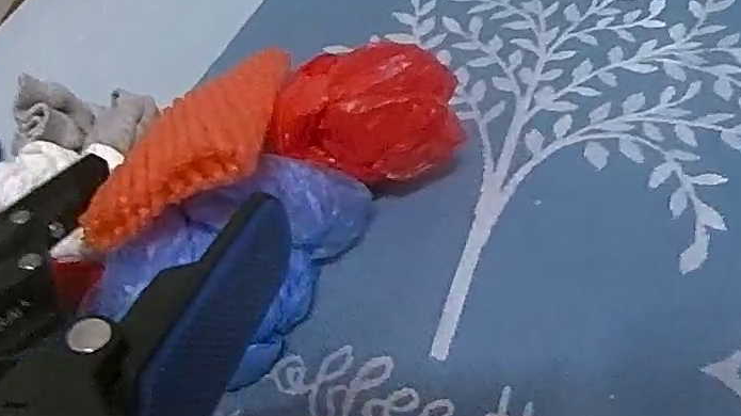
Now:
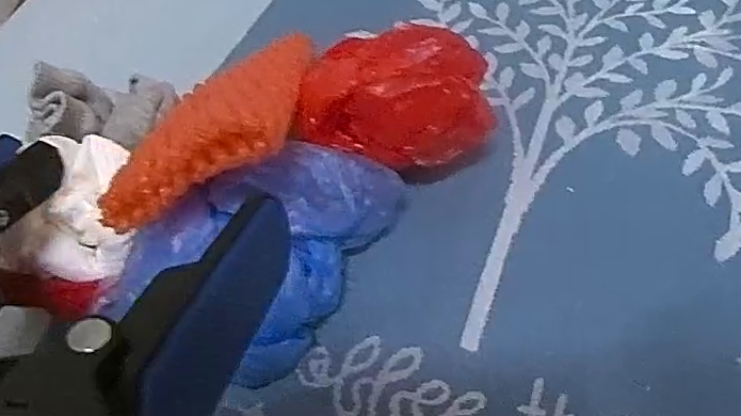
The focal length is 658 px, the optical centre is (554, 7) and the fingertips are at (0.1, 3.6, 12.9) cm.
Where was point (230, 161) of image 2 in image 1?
[204, 183]
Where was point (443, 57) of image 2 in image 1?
[411, 73]
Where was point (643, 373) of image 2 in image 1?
[608, 383]
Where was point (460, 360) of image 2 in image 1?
[429, 368]
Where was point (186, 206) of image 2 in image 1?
[162, 225]
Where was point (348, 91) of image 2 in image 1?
[320, 107]
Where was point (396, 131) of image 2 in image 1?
[367, 146]
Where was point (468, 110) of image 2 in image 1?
[436, 125]
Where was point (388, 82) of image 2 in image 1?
[359, 99]
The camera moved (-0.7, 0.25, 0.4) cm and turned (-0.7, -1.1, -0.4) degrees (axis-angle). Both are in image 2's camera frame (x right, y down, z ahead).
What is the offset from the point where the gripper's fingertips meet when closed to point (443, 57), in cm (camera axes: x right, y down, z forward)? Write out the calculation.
Same point in image 1: (411, 73)
Lens distortion: small
Corrected for the turn = (411, 73) rotated by (0.7, 1.1, 0.4) degrees = (424, 64)
Parallax in x = 424 - 443 = -19 px
Pixels from centre = 424 - 554 = -130 px
Depth = (focal length · move right - pixels from centre · move ahead) / parallax = (658 · (-0.7) - (-130) · 0.4) / (-19) = (-460.6 - (-52)) / (-19) = -408.6 / (-19) = 21.5 cm
Right of the camera = (x - centre x) · depth / focal length = (443 - 554) · 21.5 / 658 = -3.6 cm
Down from the camera = (y - centre y) · depth / focal length = (57 - 7) · 21.5 / 658 = 1.6 cm
From the fingertips = (right, down, depth) - fingertips = (-3.6, 1.6, 21.5) - (0.1, 3.6, 12.9) = (-3.7, -2.0, 8.6) cm
Between the fingers? no
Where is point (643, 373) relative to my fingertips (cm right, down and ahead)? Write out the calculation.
Same point in image 1: (608, 383)
Lens distortion: too large to triangulate
Estimated depth ≈ 16.1 cm
Right of the camera ≈ 2.5 cm
Down from the camera ≈ 10.2 cm
From the fingertips = (right, down, depth) - fingertips = (2.5, 10.2, 16.1) - (0.1, 3.6, 12.9) = (2.4, 6.6, 3.2) cm
Between the fingers? no
